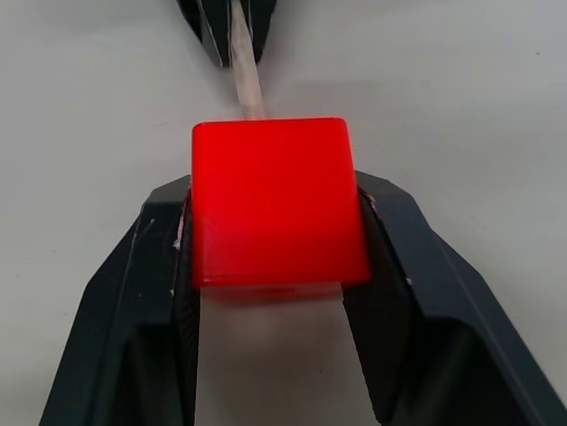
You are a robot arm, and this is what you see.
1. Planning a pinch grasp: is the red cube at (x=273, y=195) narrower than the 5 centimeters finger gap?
Yep
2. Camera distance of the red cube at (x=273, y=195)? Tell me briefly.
Around 7.5 centimeters.
